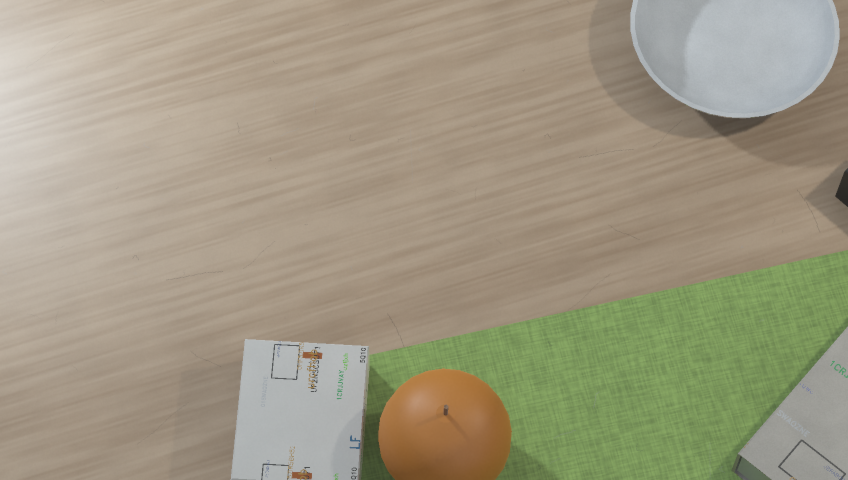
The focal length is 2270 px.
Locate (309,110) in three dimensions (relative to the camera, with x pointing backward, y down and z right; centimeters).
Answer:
(-141.3, -8.1, -7.1)

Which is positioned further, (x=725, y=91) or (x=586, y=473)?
(x=725, y=91)

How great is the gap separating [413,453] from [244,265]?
186mm

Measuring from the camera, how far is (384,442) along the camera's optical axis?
4.150ft

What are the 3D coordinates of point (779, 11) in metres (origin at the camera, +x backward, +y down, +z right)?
(-1.438, -0.145, 0.225)

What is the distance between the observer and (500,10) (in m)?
1.445

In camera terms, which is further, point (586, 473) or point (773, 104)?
point (773, 104)

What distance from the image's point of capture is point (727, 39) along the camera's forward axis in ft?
4.699

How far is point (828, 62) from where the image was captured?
4.579ft

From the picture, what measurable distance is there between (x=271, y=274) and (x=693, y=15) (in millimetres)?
318

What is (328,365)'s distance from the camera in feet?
4.284

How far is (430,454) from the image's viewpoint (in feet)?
4.089

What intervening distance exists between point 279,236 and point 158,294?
8.1 centimetres

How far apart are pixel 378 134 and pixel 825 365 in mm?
310

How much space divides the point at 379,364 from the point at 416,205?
10.8cm

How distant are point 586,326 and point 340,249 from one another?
15.6cm

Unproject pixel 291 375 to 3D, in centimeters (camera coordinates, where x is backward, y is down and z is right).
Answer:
(-130.3, 7.8, -7.6)

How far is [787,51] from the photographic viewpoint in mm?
1428

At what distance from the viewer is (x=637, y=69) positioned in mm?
1427

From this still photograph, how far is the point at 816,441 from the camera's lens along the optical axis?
1287mm
